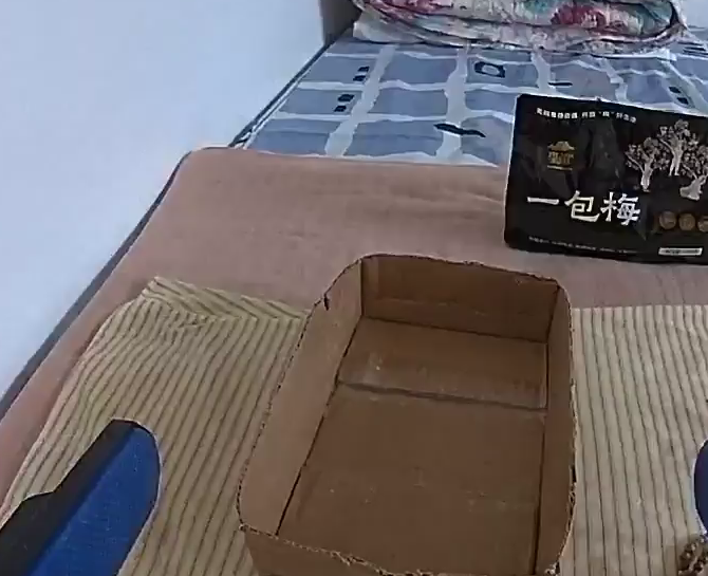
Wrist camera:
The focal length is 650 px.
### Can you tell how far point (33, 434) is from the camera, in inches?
17.7 inches

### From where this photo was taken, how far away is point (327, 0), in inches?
51.2 inches

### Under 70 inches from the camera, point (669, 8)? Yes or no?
Yes

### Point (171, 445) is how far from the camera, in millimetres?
440 millimetres

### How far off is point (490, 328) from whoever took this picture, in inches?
20.3 inches

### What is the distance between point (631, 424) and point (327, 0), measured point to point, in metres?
1.150 metres

